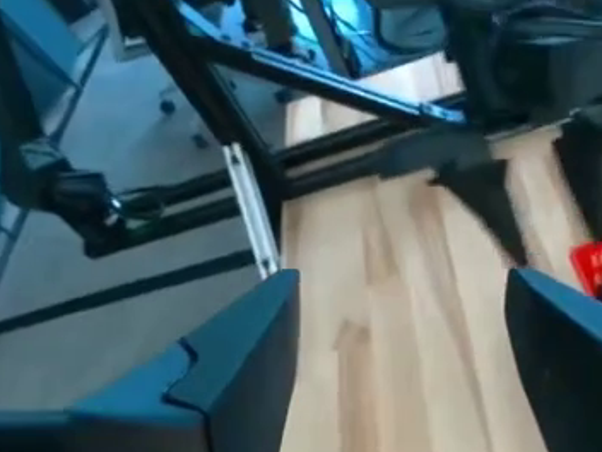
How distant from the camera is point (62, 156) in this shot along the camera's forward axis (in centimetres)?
68.4

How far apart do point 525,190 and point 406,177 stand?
13.9 centimetres

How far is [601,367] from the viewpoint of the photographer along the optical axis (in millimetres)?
70

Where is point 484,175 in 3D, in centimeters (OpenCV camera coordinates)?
(10.6, -2.9, 31.1)

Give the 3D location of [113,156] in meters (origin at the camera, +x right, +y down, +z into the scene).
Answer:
(-0.808, -0.304, 2.528)

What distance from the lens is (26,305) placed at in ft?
7.287

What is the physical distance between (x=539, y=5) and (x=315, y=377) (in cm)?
37.5

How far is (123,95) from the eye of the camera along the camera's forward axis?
2.852m

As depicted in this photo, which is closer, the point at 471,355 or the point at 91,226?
the point at 471,355

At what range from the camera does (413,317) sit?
1.706ft

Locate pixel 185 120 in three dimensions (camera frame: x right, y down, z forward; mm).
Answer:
(-486, -452, 2445)

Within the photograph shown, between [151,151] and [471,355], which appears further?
[151,151]

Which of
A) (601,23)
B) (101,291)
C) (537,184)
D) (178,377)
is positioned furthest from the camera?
(101,291)

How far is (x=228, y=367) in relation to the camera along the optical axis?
6.9 cm

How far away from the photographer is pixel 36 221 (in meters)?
2.580

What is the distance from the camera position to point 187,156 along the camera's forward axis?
2.268 meters

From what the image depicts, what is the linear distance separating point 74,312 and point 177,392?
7.128 feet

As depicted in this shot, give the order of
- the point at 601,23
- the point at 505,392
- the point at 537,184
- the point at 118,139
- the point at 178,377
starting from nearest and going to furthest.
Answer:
the point at 178,377 < the point at 601,23 < the point at 505,392 < the point at 537,184 < the point at 118,139

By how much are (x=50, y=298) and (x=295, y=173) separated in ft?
5.838

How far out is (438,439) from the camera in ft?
1.453

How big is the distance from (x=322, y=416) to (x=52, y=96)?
301.1 cm

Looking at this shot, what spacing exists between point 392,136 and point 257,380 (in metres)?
0.611

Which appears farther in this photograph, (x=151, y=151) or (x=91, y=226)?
(x=151, y=151)
